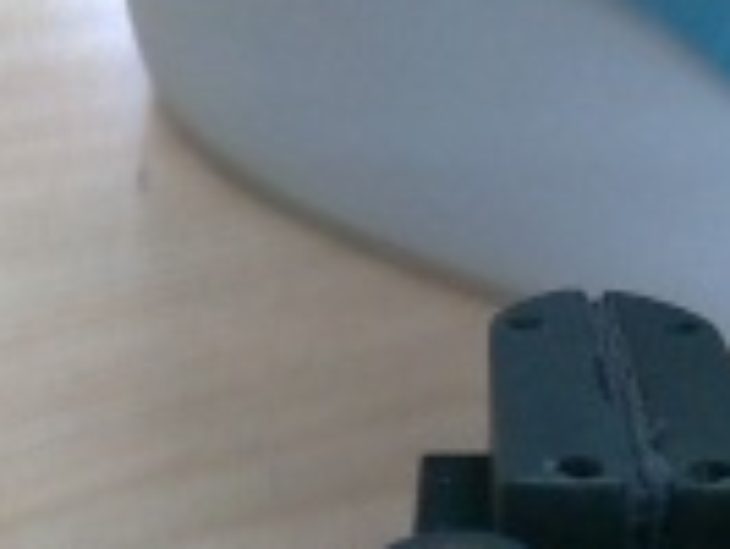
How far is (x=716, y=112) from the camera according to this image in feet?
0.542

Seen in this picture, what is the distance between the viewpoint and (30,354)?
0.671ft

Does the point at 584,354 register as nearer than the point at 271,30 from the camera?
Yes

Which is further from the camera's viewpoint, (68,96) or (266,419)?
(68,96)

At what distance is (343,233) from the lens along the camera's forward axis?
22.6 cm

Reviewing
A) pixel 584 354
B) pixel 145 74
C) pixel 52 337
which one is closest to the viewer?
pixel 584 354

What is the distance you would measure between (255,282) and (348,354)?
0.023m

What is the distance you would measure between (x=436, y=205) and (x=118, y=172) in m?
0.066

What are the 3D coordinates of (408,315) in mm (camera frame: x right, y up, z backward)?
(8, -7, -213)

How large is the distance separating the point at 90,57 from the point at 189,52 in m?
0.049

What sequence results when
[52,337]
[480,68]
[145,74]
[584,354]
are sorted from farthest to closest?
[145,74] → [52,337] → [480,68] → [584,354]

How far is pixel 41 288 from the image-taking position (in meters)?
0.214

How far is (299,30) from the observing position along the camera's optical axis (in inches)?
7.63

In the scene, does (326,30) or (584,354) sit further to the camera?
(326,30)

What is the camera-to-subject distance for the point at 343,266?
0.724ft

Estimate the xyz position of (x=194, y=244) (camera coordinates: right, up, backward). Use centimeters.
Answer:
(-3.0, 0.5, -22.3)

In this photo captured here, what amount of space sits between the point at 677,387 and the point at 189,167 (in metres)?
0.154

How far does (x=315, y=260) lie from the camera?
0.726 ft

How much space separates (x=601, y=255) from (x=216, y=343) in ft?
0.218

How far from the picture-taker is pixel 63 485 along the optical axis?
0.187 meters

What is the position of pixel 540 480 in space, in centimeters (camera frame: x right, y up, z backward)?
(1.2, -1.5, -8.3)

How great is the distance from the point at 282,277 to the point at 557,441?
133 millimetres

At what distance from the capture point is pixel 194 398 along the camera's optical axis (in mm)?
199
